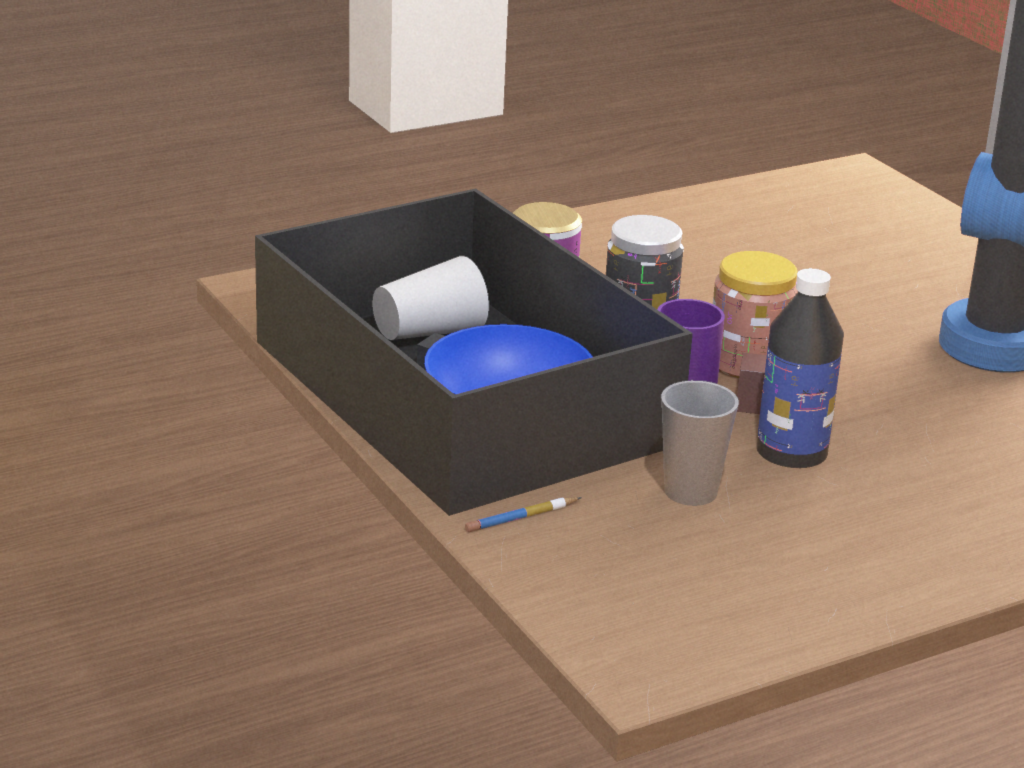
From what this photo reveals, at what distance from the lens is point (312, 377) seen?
1.99m

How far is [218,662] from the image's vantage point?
9.514ft

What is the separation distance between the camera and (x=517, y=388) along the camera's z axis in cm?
179.2

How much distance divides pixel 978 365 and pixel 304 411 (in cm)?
69.4

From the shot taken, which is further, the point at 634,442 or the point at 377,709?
the point at 377,709

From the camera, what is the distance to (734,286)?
6.629 ft

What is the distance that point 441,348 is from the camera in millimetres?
1990

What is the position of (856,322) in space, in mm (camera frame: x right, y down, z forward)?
(370, -66, 2187)

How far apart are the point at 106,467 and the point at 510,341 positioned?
149.5 cm

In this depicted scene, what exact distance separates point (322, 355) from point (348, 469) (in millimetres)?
1432

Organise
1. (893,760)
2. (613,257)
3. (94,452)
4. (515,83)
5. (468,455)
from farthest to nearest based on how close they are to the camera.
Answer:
(515,83)
(94,452)
(893,760)
(613,257)
(468,455)

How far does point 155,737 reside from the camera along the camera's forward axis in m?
2.75

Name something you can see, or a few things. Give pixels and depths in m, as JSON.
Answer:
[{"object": "jar", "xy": [750, 302], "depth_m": 2.015}, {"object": "cup", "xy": [432, 301], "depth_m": 2.055}]

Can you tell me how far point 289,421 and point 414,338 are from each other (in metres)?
1.44

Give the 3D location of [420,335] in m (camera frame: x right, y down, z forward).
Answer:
(-0.093, -0.049, 2.074)

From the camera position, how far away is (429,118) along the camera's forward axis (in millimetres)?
4732

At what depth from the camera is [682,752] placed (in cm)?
276.7

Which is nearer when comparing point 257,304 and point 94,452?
point 257,304
